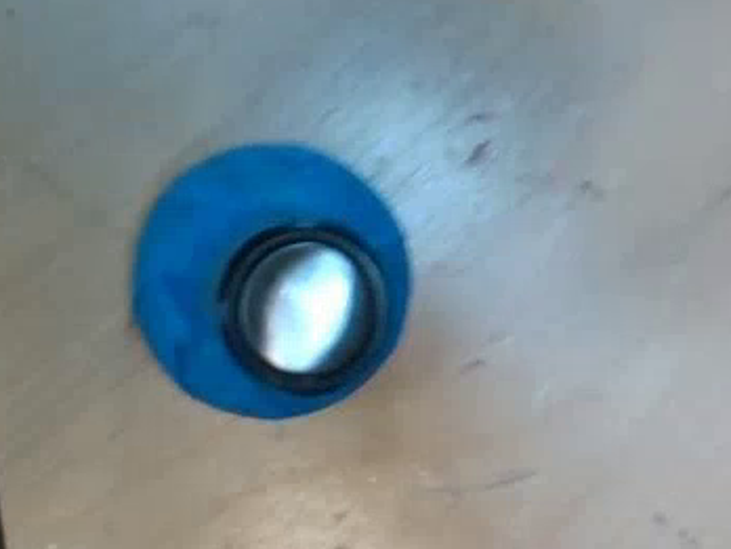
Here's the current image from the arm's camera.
- Please tell me the depth of the blue tamper at (269, 285) as seen from the camera.
- 6.7 inches
- Estimate the real-world distance between the blue tamper at (269, 285) and the table at (648, 106).
- 4.4 inches
- Measure pixel (301, 331) to pixel (114, 287), straight line.
- 3.0 inches
- The table at (648, 106) — depth?
- 9.9 inches
- Checking: how far is pixel (471, 327) from my camera right now?
- 9.7 inches
- Pixel (248, 287) or pixel (114, 287): which one is farther away from the camera?
- pixel (114, 287)
